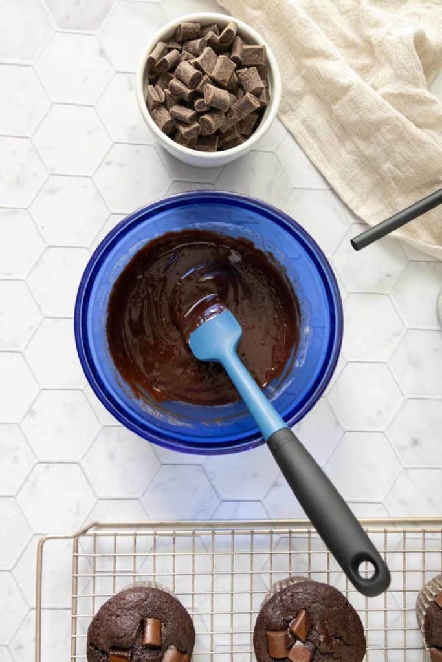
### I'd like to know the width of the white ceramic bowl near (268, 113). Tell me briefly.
About 10.3 centimetres across.

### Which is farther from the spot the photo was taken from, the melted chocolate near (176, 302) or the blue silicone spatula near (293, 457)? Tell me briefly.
The melted chocolate sits farther back.

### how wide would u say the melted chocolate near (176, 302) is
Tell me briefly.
Somewhere near 13.6 centimetres.

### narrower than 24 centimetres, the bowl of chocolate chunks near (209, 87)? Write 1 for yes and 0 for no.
1

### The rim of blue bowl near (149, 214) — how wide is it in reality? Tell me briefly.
Just about 18.4 centimetres.

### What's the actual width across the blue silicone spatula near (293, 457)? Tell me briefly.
Best guess: 3.7 centimetres.

